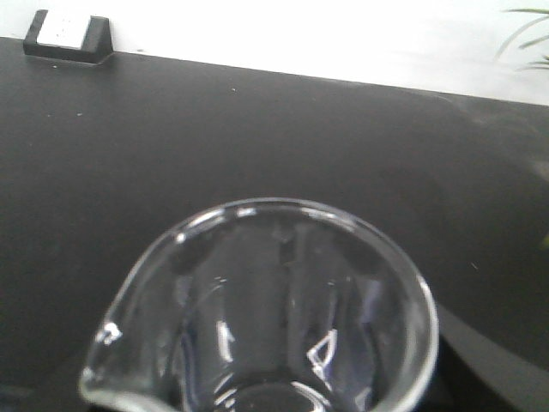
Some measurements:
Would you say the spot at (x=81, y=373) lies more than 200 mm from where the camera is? no
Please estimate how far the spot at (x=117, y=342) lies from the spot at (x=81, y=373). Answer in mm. approximately 11 mm
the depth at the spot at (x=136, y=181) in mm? approximately 516 mm
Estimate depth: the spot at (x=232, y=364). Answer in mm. approximately 118 mm
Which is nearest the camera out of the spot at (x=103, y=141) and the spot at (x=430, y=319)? the spot at (x=430, y=319)
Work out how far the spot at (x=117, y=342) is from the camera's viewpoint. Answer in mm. approximately 91 mm
